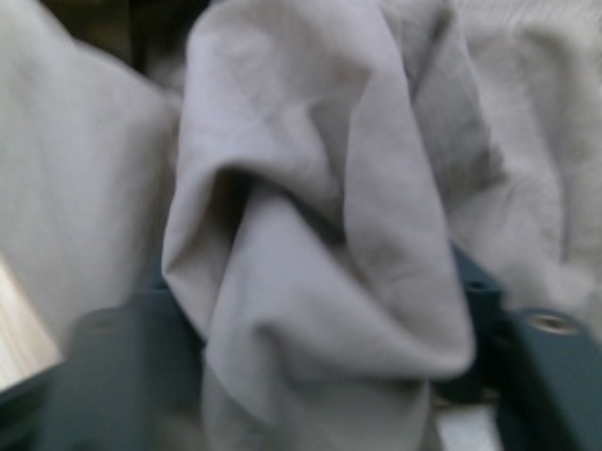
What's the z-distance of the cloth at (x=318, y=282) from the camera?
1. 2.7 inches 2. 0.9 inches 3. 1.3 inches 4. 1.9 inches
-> 1.
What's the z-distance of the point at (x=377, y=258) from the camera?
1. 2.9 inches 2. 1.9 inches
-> 1.
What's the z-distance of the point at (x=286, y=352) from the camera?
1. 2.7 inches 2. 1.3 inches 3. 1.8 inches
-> 1.
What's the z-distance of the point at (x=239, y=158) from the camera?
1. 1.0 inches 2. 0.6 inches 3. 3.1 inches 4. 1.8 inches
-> 3.
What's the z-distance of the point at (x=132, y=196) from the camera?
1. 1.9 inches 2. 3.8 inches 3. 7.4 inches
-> 2.
